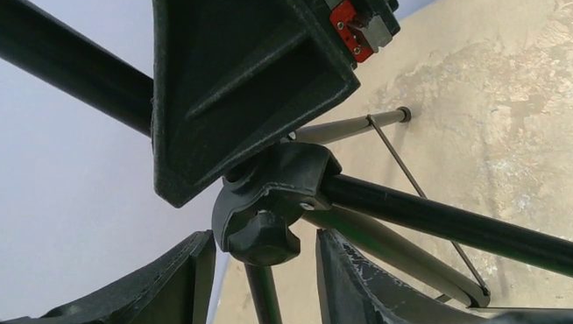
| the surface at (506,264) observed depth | 30 cm |
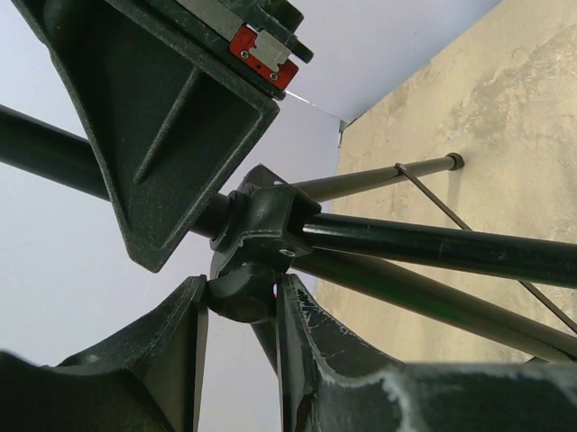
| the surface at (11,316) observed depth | 45 cm |
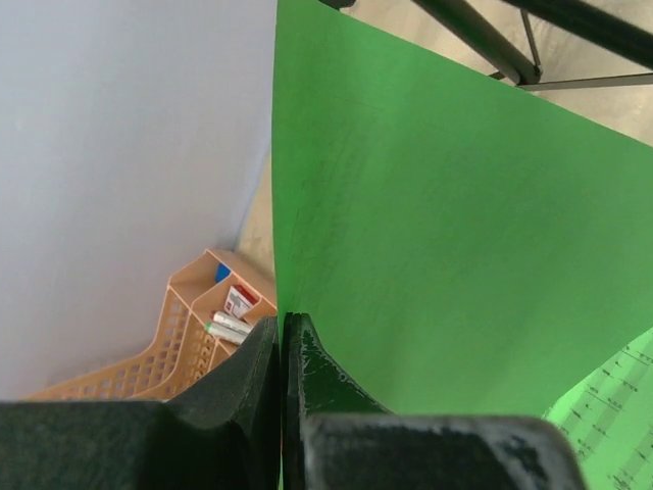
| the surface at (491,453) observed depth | 3 cm |
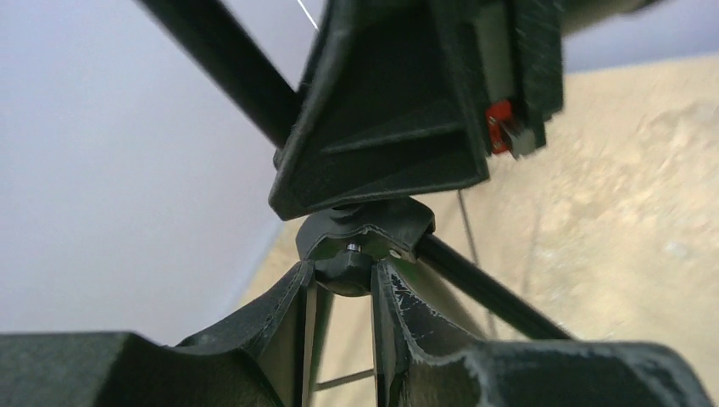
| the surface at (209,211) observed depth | 54 cm |
